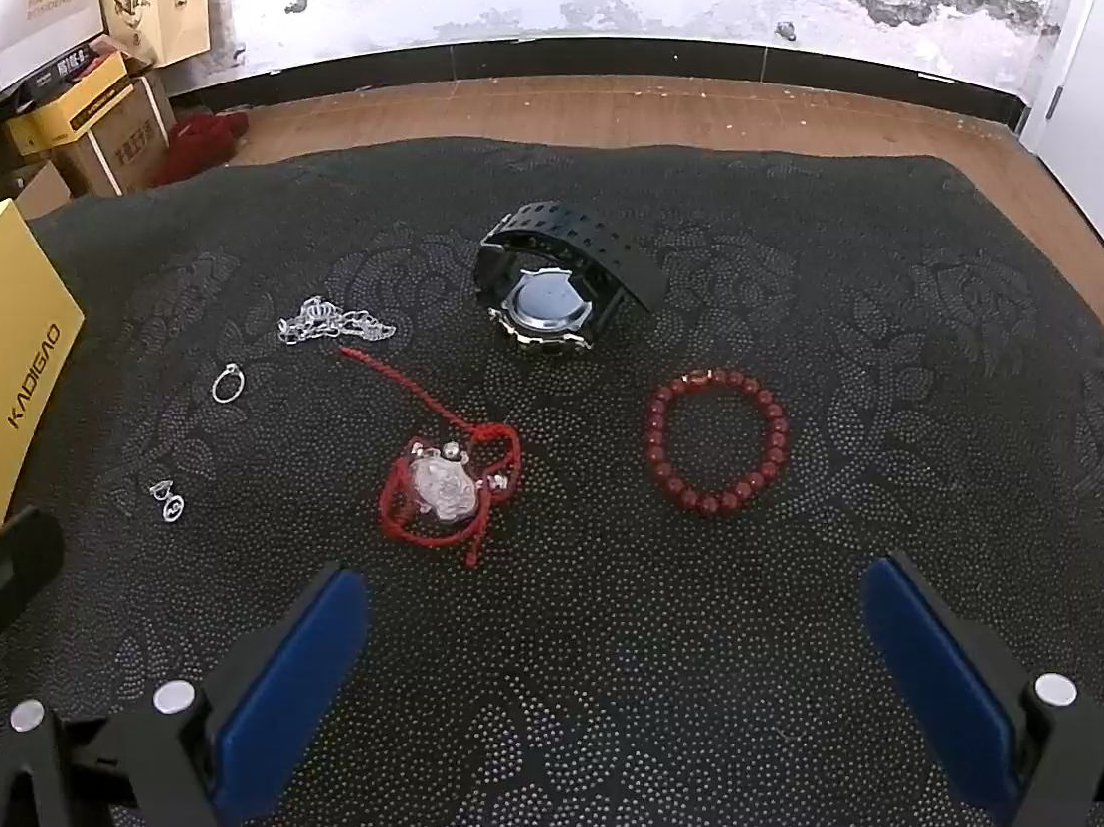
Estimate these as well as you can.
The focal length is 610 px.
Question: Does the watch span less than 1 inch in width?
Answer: no

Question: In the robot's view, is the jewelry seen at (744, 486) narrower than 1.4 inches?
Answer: no

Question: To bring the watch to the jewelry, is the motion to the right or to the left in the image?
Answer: right

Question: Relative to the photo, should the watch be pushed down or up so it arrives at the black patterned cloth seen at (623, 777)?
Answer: down

